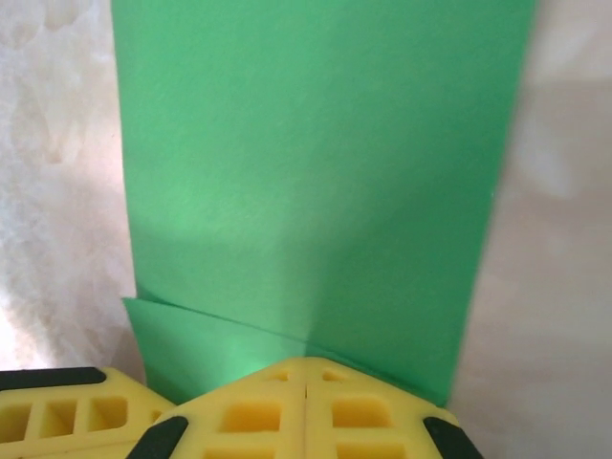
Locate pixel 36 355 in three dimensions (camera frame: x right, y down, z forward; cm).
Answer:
(-12.7, 5.7, 17.5)

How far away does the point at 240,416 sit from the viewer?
7.1cm

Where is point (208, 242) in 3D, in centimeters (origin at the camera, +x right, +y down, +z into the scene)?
(-2.7, 0.2, 10.3)

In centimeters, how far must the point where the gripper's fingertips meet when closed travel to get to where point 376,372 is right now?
1.8

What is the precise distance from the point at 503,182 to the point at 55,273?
0.16m

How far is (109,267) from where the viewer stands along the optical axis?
131 millimetres

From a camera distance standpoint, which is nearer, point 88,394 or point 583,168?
point 583,168

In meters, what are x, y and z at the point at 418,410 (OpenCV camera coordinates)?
(0.019, 0.031, 0.065)

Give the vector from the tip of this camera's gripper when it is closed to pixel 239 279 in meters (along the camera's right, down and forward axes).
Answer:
(-0.018, -0.023, 0.007)

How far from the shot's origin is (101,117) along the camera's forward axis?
0.12m

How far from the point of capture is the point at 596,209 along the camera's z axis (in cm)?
6.0

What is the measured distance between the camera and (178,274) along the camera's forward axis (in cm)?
11.3

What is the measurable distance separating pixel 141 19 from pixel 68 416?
0.11m

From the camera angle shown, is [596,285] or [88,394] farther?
[88,394]

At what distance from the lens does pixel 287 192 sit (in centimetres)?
8.8

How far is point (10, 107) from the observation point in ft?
0.47

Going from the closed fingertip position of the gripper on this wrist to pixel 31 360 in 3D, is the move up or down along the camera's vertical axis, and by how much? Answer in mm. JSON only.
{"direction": "down", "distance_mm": 26}

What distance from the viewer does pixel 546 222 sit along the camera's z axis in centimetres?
6.3

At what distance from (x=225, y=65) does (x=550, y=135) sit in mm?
70

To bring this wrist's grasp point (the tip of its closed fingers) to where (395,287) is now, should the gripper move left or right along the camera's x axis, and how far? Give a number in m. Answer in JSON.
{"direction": "right", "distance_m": 0.018}

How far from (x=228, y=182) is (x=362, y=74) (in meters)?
0.04

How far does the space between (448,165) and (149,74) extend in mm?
83

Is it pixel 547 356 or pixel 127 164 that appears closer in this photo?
pixel 547 356

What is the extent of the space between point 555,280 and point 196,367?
0.10m

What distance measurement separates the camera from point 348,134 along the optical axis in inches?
3.06
